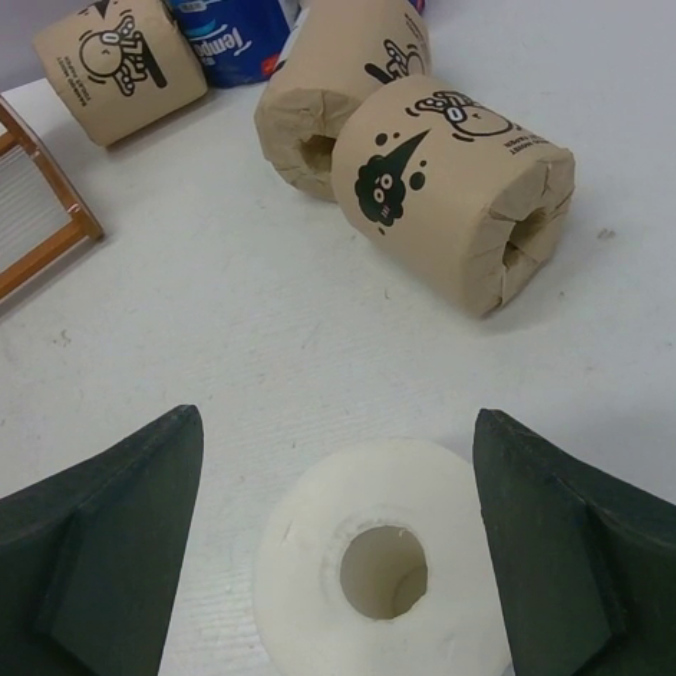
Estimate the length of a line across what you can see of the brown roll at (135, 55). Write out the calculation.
True size: about 11.0 cm
Edge pixels: (59, 95), (179, 34)
Size in the image = sqrt((179 - 59)^2 + (95 - 34)^2) = 135 px
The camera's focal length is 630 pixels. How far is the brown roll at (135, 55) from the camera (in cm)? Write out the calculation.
Distance = focal length * true size / size in the image = 630 * 11.0 / 135 = 51.3 cm
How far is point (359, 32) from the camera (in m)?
0.40
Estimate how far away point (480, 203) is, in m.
0.31
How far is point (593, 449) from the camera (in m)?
0.34
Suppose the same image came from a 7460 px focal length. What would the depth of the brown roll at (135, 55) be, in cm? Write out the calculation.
Distance = focal length * true size / size in the image = 7460 * 11.0 / 135 = 607.9 cm
